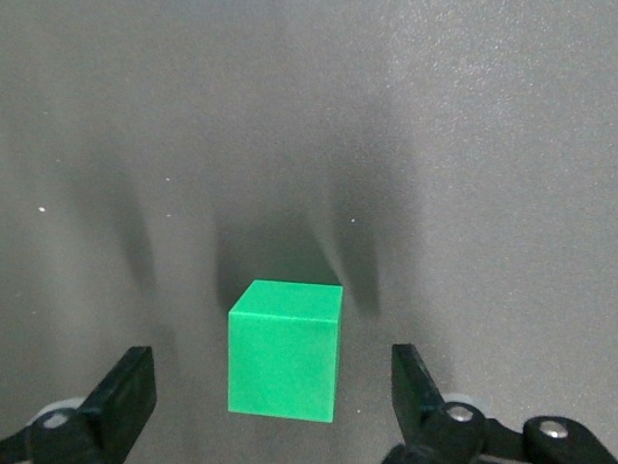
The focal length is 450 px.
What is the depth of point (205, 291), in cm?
18.0
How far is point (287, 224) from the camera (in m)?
0.172
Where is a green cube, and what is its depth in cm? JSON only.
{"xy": [284, 325], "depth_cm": 13.9}
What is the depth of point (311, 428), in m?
0.183
